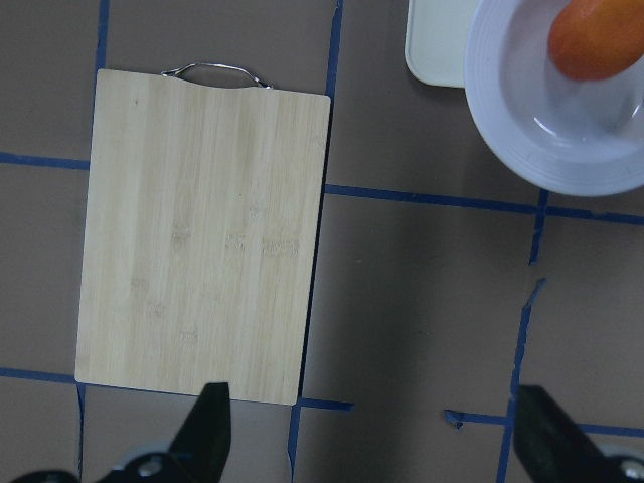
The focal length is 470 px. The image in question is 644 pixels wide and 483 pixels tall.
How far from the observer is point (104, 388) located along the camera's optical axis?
0.524 meters

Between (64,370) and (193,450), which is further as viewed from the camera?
(64,370)

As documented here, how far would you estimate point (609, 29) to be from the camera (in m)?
0.312

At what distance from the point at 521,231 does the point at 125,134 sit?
0.436 meters

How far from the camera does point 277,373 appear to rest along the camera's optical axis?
516 mm

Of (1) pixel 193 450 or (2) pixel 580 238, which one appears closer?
(1) pixel 193 450

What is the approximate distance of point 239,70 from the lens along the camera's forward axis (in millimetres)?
492

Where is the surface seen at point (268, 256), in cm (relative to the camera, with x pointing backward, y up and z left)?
(-50.5, -1.4, 6.1)

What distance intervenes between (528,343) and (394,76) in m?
0.325

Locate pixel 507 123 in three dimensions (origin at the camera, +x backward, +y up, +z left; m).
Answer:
(-0.354, 0.091, -0.139)

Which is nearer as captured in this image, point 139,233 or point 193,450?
point 193,450

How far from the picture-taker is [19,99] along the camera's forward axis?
19.51 inches

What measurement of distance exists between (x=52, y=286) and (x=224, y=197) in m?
0.217

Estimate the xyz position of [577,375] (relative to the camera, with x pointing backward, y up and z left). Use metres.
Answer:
(-0.520, -0.148, -0.282)

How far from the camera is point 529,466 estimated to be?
13.6 cm

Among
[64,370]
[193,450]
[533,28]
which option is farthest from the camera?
[64,370]

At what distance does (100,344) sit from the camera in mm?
513

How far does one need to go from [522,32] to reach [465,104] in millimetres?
142

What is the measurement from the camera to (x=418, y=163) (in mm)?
500

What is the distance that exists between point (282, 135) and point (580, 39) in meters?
0.281

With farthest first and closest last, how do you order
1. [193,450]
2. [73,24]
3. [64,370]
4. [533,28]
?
[64,370] > [73,24] > [533,28] > [193,450]

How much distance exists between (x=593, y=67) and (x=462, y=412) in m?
0.370

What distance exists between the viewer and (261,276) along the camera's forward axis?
507 mm
